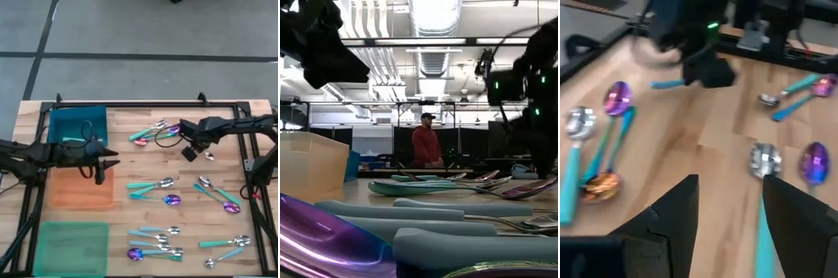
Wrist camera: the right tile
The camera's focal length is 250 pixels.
left/right distance from the fingertips to the teal-handled silver spoon at x=571, y=157
[m] No need to be exact.
=> left: 0.19 m
Estimate the distance between the camera and the purple-headed spoon at x=815, y=161. [m] No need to be exact.
=> around 0.35 m
Could you tell me how far to the left or right the purple-headed spoon at x=815, y=161 is from the fingers? [m] No need to be exact.
=> right: 0.14 m
Report the distance the teal-handled silver spoon at x=571, y=157 lies ahead of the fingertips along the gripper's heading. [m] No need to be exact.
=> around 0.20 m
